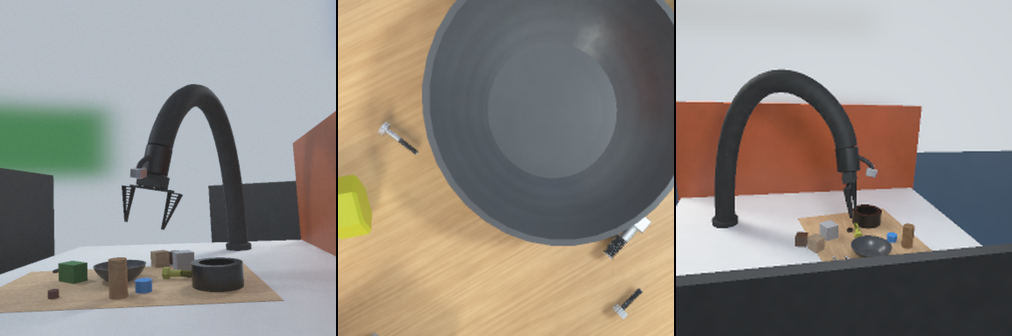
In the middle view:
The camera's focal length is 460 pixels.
Question: Gripper-to-bowl at (562, 111) alignment offset, please. [centimeters] No need to be exact.
Answer: right 1 centimetre / up 4 centimetres

Question: Along the direction of approach, how far does the bowl at (562, 111) lie ahead of the tips (centimeters)? No need to be exact.
Answer: about 13 centimetres

Question: Could you tell me the side and height adjustment to line the gripper up with the bolt at (396, 137) (centimeters)? No need to be exact.
Answer: left 7 centimetres / up 3 centimetres

